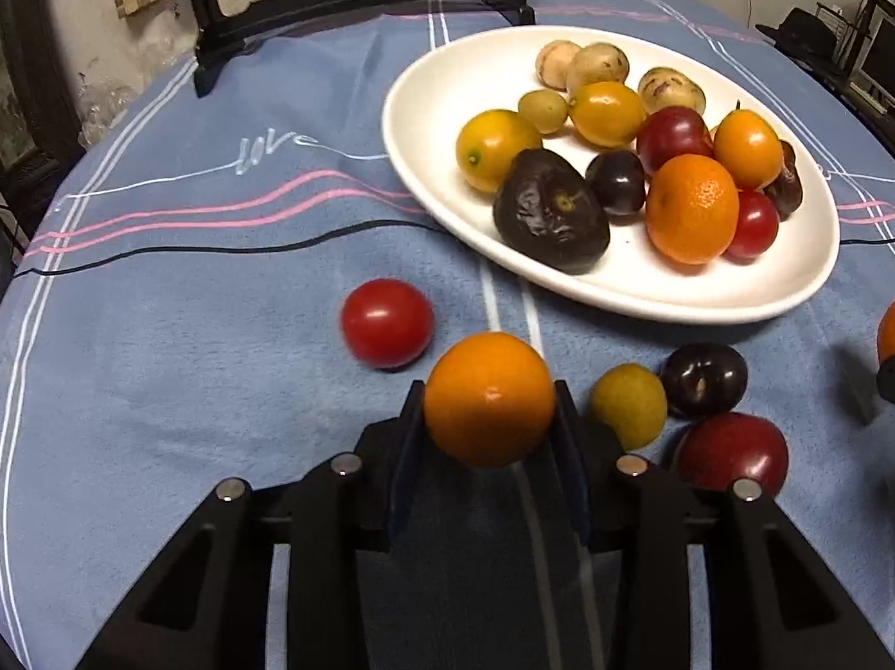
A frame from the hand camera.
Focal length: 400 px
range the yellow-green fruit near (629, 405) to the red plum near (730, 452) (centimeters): 3.5
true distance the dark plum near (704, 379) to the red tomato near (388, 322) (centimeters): 10.3
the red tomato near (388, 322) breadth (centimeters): 3.1
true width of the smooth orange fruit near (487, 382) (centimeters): 3.6
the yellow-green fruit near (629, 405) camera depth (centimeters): 10.9
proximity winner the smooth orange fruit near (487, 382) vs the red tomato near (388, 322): smooth orange fruit
